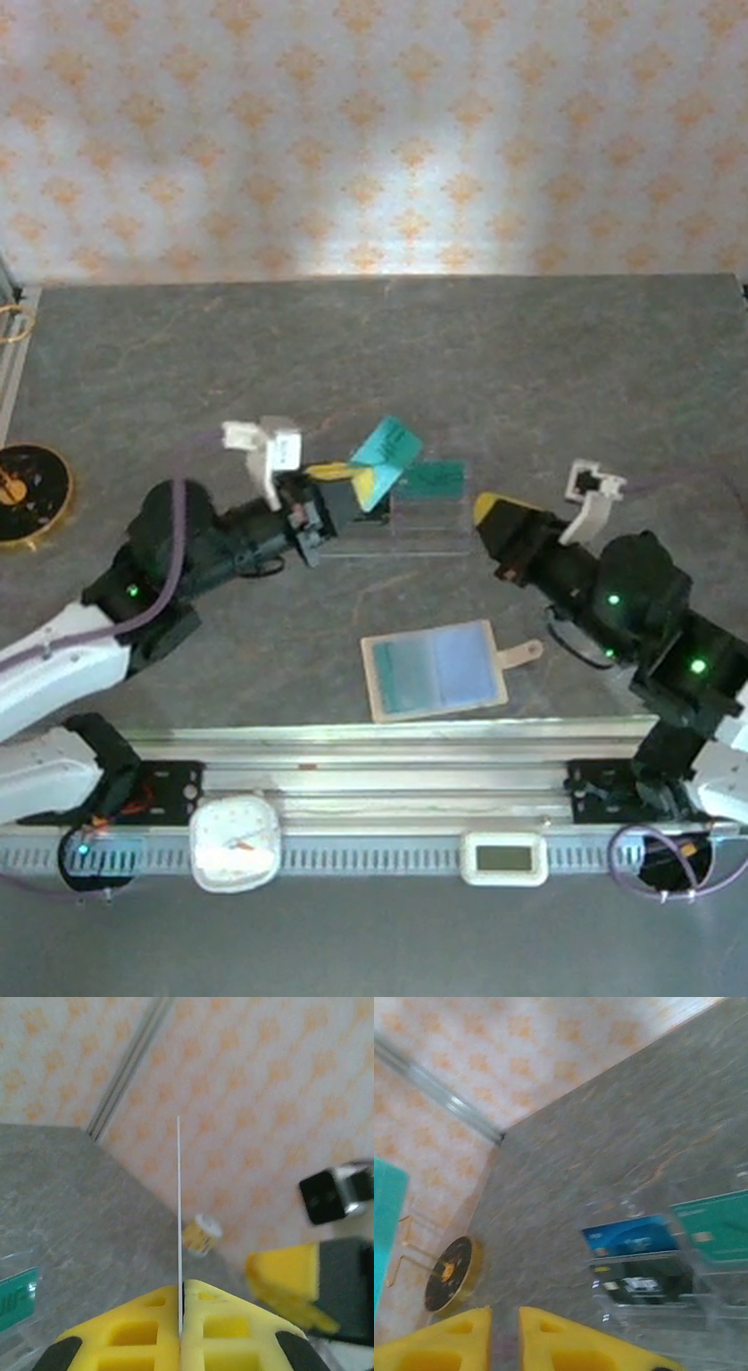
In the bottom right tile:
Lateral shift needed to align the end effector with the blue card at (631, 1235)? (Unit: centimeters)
Right by 10.4 centimeters

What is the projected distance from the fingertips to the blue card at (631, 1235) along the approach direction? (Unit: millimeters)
201 millimeters

